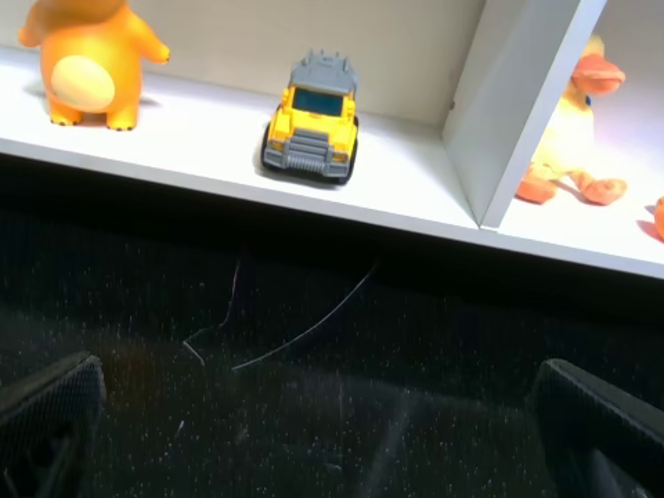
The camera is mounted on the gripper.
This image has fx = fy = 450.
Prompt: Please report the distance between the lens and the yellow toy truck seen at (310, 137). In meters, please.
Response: 0.283

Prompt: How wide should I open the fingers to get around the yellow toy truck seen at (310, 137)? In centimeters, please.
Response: 5.2

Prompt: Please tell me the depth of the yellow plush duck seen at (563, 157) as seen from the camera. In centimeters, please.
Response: 34.3

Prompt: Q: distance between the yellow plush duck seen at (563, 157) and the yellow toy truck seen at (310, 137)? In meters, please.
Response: 0.206

